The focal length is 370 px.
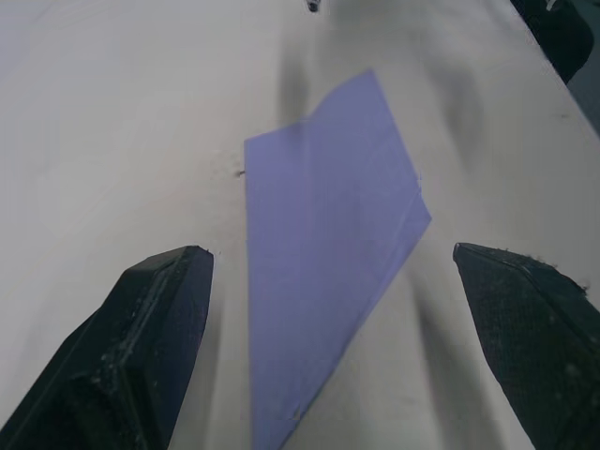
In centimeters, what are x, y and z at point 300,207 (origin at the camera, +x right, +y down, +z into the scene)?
(0.0, -0.7, 15.5)

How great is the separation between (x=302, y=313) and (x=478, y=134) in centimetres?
12.0

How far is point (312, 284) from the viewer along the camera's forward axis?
0.13 m

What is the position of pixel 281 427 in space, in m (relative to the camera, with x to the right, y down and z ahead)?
(-0.005, 0.059, 0.107)

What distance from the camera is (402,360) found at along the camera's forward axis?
115 mm

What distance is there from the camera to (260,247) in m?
0.15

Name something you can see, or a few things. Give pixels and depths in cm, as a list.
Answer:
- paper [328, 263]: 13.6 cm

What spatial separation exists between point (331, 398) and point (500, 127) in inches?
5.76

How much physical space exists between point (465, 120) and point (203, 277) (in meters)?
0.15

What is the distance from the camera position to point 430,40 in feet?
0.74

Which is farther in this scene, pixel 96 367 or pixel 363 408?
pixel 363 408

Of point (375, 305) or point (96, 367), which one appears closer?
point (96, 367)

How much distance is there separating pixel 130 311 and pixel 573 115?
0.690 feet

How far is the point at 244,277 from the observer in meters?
0.14

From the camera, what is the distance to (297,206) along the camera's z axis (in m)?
0.16

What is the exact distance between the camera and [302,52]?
235 millimetres

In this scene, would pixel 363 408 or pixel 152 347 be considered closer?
pixel 152 347

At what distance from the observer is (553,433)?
0.06m
